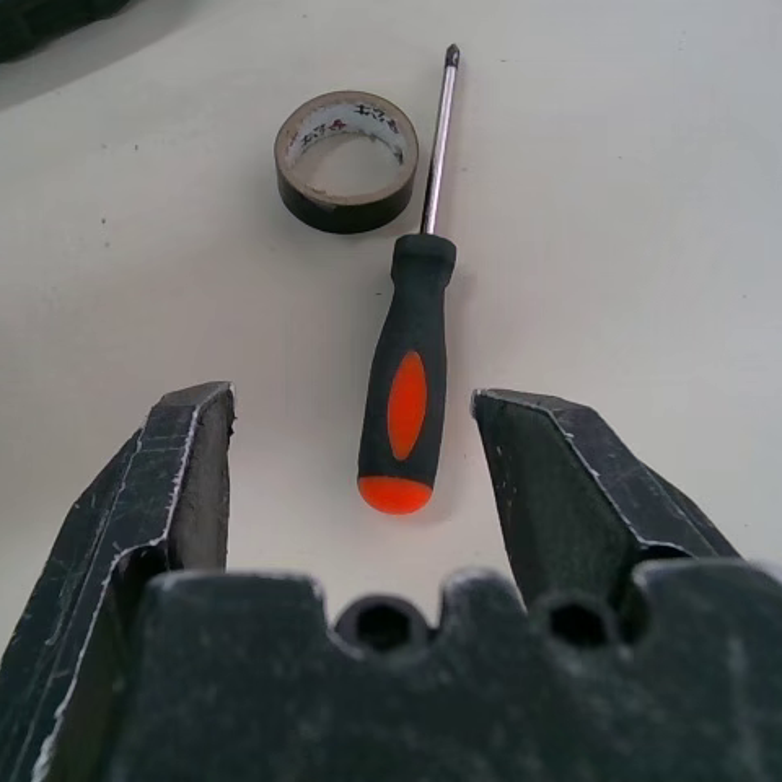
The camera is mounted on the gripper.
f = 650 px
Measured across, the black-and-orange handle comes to 2 centimetres.
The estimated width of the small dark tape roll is 5 centimetres.
